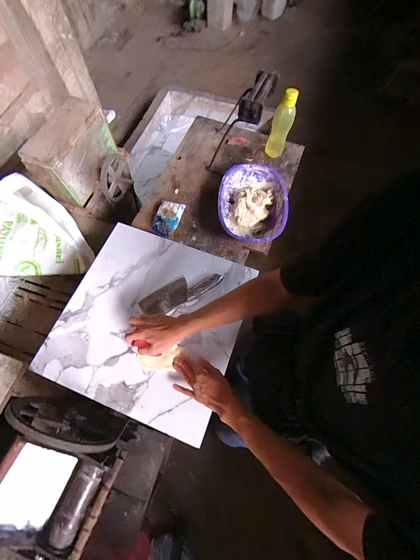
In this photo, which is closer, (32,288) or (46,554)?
(46,554)

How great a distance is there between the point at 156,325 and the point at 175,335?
0.197 ft

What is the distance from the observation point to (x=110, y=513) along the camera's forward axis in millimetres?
681

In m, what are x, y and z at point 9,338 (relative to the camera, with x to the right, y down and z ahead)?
(-0.888, 0.260, 1.027)

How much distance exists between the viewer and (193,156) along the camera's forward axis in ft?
3.020

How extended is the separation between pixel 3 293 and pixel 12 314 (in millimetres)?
115

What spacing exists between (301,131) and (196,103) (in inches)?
69.04

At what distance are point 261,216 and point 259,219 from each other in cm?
1.3

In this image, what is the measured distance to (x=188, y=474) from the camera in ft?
4.214

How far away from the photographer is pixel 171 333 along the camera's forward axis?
52.0cm

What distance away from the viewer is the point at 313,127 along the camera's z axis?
2.846ft

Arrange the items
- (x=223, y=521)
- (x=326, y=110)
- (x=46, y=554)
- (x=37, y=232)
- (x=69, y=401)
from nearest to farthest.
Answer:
(x=46, y=554)
(x=69, y=401)
(x=326, y=110)
(x=37, y=232)
(x=223, y=521)

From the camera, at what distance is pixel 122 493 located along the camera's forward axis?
69.8 cm

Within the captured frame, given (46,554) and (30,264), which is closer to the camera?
(46,554)

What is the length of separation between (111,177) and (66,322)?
2.221 feet

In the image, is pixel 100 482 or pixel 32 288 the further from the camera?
pixel 32 288

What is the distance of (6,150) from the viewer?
132.8 cm

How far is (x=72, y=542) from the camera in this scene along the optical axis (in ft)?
1.626

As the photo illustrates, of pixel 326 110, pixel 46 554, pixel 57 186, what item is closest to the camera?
pixel 46 554

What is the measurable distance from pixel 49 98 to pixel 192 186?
1443mm

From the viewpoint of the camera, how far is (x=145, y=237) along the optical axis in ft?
2.525

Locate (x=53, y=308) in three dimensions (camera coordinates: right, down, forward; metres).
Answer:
(-0.738, 0.135, 1.093)

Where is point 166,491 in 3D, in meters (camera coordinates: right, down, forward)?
(-0.225, 1.108, 1.213)
